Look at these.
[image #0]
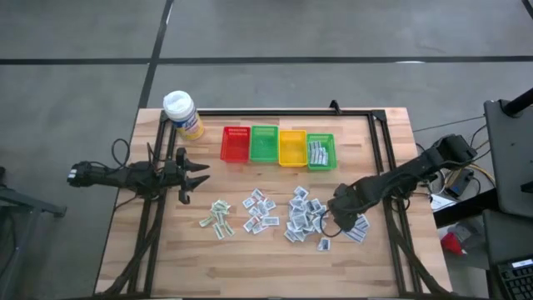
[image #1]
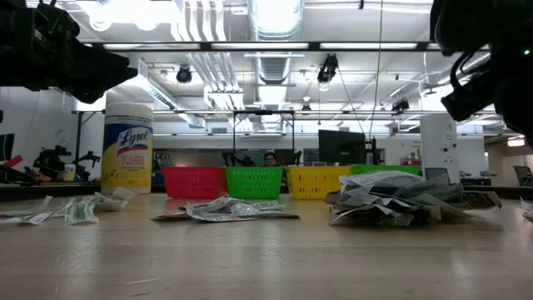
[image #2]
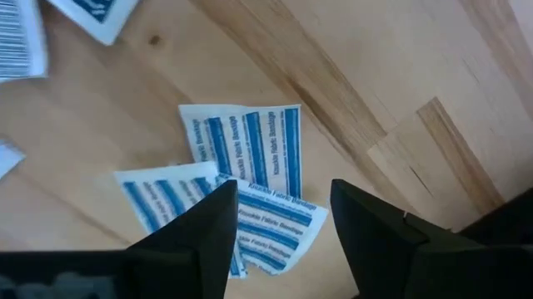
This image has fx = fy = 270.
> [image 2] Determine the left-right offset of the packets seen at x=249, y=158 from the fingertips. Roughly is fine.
2 centimeters to the left.
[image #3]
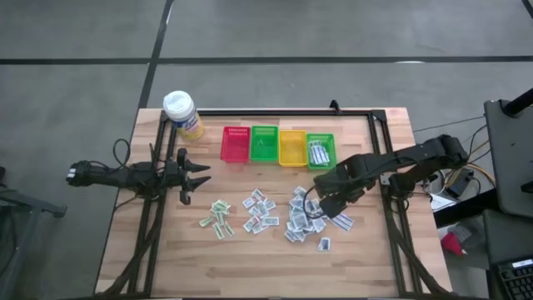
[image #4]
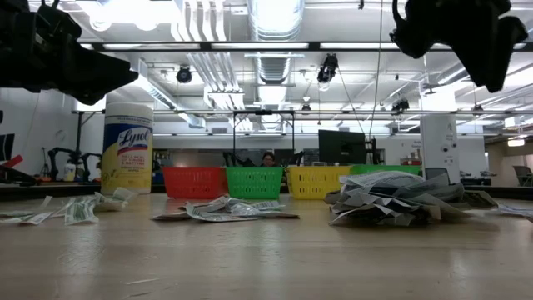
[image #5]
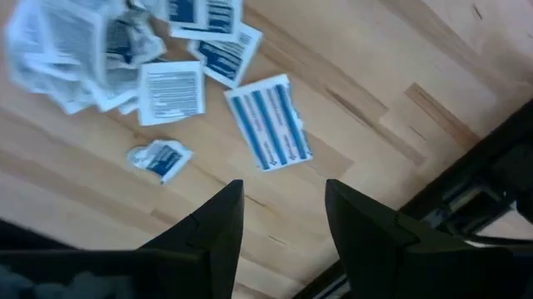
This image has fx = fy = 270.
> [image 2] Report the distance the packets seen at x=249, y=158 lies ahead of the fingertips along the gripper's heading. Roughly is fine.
3 centimeters.
